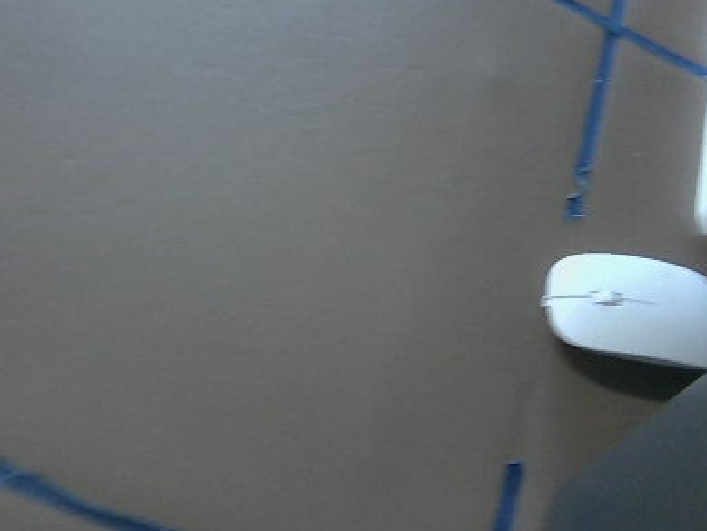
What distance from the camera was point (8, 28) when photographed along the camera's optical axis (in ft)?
1.37

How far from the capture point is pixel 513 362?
1.445 feet

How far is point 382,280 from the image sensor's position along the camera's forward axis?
1.425 ft

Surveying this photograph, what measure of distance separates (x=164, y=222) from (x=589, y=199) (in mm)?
248

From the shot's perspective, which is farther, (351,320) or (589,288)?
(589,288)

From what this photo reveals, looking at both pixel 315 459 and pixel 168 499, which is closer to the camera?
pixel 168 499

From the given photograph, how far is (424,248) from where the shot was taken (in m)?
0.45

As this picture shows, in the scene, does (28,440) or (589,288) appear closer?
(28,440)

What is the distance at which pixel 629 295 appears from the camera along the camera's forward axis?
45.5 cm

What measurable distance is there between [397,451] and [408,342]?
0.06 metres

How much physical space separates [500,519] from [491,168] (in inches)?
7.60

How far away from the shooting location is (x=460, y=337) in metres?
0.44

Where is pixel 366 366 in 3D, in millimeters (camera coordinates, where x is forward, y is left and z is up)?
(414, -6, -49)

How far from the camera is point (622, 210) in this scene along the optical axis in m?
0.50

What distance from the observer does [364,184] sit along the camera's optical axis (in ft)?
1.49

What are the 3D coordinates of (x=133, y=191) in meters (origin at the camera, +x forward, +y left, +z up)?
(0.410, 0.107, 0.036)

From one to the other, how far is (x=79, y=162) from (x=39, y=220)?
0.04 meters

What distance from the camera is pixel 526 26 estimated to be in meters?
0.54

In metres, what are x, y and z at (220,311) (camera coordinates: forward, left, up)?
(0.401, 0.063, -0.022)

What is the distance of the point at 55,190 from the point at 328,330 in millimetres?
145

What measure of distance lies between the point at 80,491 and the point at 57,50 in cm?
21.7

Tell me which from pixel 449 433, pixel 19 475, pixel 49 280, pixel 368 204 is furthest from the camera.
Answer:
pixel 368 204

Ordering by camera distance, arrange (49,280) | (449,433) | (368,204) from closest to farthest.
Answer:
(49,280), (449,433), (368,204)
